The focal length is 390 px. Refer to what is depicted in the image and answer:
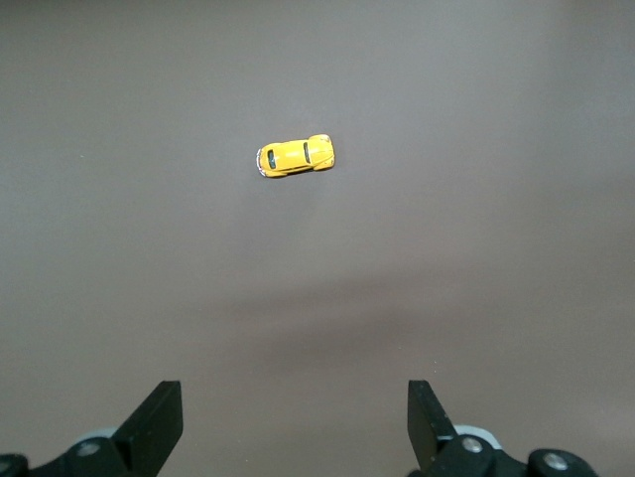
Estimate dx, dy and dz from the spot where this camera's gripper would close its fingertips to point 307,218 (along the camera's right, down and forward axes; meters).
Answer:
(-0.010, -0.099, 0.406)

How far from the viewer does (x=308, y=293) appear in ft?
1.919

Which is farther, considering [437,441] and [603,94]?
[603,94]

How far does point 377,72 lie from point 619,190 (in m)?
0.399

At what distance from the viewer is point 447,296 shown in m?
0.586

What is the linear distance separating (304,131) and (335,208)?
11.9 centimetres

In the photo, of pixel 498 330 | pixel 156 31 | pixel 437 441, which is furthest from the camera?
pixel 498 330

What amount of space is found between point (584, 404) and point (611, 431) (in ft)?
0.209

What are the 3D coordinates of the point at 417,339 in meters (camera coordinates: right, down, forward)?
(0.149, 0.149, 0.594)

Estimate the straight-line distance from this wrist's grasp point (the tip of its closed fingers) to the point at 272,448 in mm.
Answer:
531

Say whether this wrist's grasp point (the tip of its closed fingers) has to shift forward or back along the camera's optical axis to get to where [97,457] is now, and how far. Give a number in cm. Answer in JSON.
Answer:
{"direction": "back", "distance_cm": 6.3}

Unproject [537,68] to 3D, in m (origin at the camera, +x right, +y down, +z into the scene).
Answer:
(0.309, -0.249, 0.543)

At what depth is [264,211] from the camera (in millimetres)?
569

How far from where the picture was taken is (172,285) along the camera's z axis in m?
0.583

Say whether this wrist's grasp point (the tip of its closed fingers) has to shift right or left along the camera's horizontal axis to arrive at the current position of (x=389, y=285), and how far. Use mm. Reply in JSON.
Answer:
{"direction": "right", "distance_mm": 115}

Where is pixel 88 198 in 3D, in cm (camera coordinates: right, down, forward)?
(-34.3, -6.6, 56.5)

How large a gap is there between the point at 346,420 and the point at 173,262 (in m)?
0.367

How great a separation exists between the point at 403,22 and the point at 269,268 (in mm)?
400

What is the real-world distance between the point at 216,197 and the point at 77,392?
15.09 inches

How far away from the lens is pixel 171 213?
56.9cm

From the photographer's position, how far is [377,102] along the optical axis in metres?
0.549

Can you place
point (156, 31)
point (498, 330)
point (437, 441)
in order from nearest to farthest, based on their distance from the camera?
point (437, 441)
point (156, 31)
point (498, 330)

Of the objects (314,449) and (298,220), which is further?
(314,449)

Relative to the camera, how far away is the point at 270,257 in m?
0.578

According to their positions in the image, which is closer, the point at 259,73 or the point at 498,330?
the point at 259,73

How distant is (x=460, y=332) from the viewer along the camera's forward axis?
0.593 m

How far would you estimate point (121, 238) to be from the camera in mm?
573
